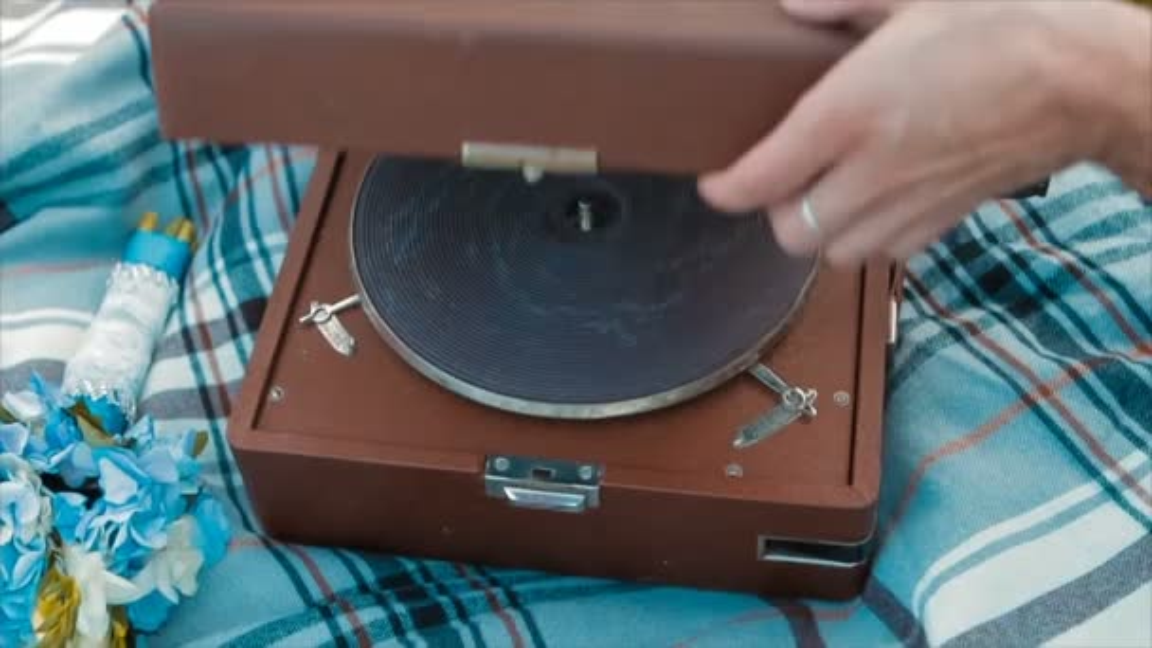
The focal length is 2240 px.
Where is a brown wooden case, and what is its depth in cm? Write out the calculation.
Position in the image: (645, 465)
Edge pixels: (241, 408), (878, 487)
Span in the image = √((878 − 241)² + (487 − 408)²) = 642 px
True span ≈ 32.0 cm
Distance from the camera = focal length × true span ÷ span in the image = 2240 × 32.0 ÷ 642 = 111.7 cm
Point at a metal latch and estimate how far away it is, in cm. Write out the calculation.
Position in the image: (529, 158)
Edge pixels: (461, 154), (595, 163)
Span in the image = √((595 − 461)² + (163 − 154)²) = 134 px
True span ≈ 6.0 cm
Distance from the camera = focal length × true span ÷ span in the image = 2240 × 6.0 ÷ 134 = 100.3 cm
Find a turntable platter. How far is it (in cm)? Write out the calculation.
Position in the image: (567, 287)
Edge pixels: (351, 252), (791, 313)
Span in the image = √((791 − 351)² + (313 − 252)²) = 444 px
True span ≈ 22.5 cm
Distance from the camera = focal length × true span ÷ span in the image = 2240 × 22.5 ÷ 444 = 113.5 cm
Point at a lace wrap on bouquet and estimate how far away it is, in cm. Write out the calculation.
Position in the image: (122, 338)
Edge pixels: (93, 402), (152, 268)
Span in the image = √((152 − 93)² + (402 − 268)²) = 146 px
True span ≈ 8.2 cm
Distance from the camera = focal length × true span ÷ span in the image = 2240 × 8.2 ÷ 146 = 125.8 cm
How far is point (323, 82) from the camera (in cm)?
97.4
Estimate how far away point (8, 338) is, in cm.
126.1
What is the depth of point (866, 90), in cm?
92.6
